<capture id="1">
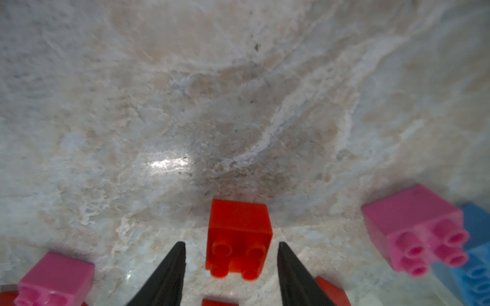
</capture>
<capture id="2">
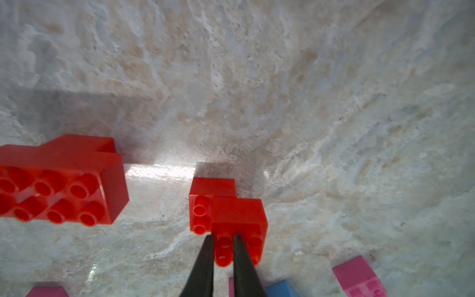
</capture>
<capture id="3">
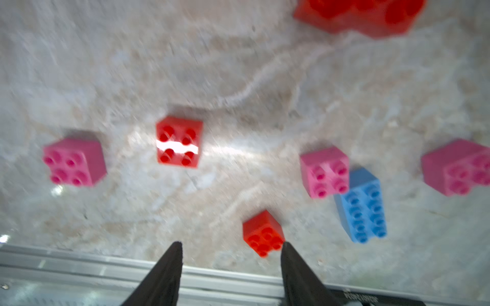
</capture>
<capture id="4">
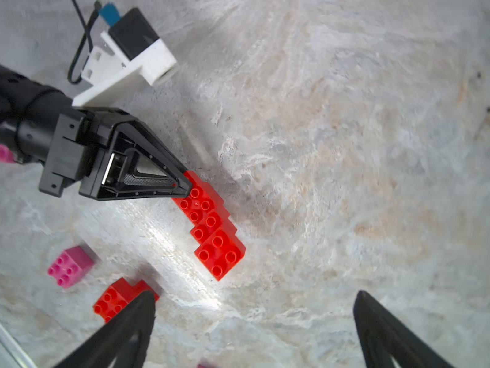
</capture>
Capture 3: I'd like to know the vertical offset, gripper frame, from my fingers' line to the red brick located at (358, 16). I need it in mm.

up by 107 millimeters

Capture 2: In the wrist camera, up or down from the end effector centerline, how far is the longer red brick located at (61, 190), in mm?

up by 34 millimeters

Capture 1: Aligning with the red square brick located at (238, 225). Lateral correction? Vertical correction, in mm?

right by 1 millimeter, then up by 21 millimeters

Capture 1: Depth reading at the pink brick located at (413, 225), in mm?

~81 millimeters

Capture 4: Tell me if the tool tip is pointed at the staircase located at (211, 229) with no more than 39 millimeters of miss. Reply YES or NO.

NO

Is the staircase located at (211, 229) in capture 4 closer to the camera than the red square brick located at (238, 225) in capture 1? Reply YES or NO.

NO

